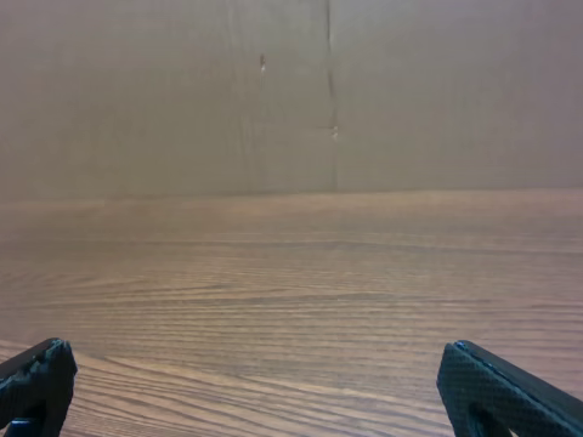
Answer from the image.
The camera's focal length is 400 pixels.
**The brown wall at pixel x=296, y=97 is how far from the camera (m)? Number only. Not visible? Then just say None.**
0.591

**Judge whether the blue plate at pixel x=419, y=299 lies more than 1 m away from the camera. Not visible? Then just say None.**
None

